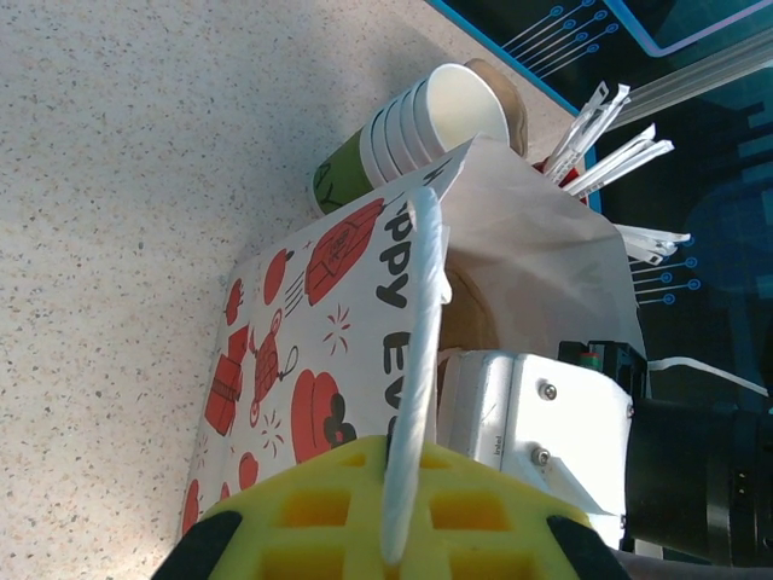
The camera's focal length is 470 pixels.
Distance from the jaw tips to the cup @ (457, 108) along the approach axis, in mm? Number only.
311
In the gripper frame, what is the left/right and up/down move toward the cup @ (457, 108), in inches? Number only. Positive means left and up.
[-1.8, 1.3]
